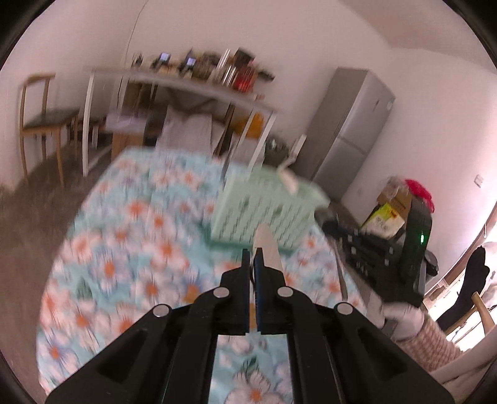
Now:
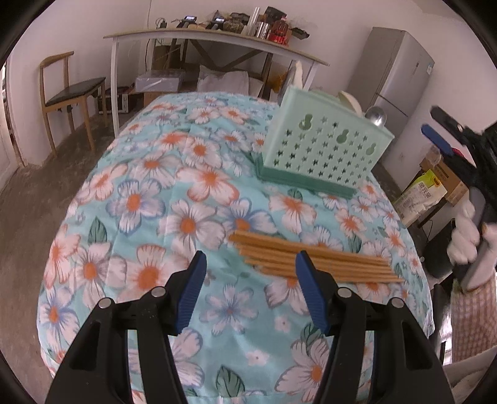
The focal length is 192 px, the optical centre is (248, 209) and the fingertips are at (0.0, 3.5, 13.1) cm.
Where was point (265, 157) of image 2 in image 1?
[212, 229]
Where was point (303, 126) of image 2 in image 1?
[242, 205]
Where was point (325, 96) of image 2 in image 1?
[262, 177]
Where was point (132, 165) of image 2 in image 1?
[105, 234]
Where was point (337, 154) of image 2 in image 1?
[274, 223]
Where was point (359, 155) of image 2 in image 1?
[294, 222]
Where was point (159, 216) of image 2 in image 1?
[130, 281]
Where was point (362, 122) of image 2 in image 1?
[295, 197]
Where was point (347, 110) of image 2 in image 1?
[282, 188]
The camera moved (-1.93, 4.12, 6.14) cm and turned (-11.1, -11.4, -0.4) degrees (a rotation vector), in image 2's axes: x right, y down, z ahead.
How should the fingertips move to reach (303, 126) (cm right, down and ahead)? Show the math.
In image 1: (242, 205)
Lens distortion: too large to triangulate
Depth by eye ≈ 20.8 cm
Right of the camera ≈ 6.5 cm
Down from the camera ≈ -10.0 cm
From the fingertips = (right, down, depth) - fingertips = (6.5, -10.0, 20.8) - (0.0, 3.5, 13.1) = (6.5, -13.5, 7.7) cm
Would the fingertips close on that exact spot? no
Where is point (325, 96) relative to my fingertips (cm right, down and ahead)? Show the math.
In image 1: (262, 177)
Lens distortion: too large to triangulate
Depth by eye ≈ 21.1 cm
Right of the camera ≈ 10.4 cm
Down from the camera ≈ -15.3 cm
From the fingertips = (right, down, depth) - fingertips = (10.4, -15.3, 21.1) - (0.0, 3.5, 13.1) = (10.4, -18.8, 8.0) cm
Would the fingertips close on that exact spot? no
